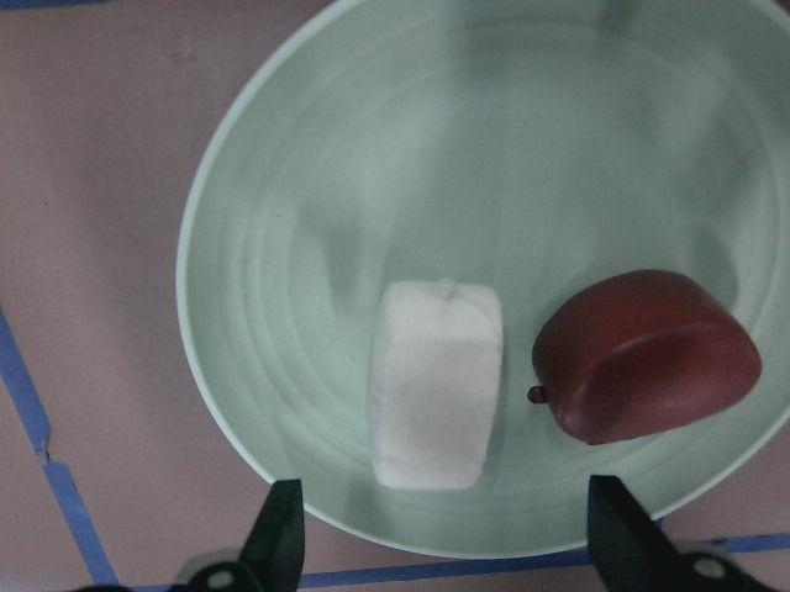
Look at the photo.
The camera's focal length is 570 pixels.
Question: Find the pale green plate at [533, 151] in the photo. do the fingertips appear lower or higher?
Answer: The fingertips are lower in the photo.

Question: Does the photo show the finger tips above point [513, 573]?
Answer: Yes.

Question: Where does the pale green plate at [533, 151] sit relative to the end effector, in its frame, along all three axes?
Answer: It's 2.7 cm right, 9.9 cm up and 2.0 cm forward.

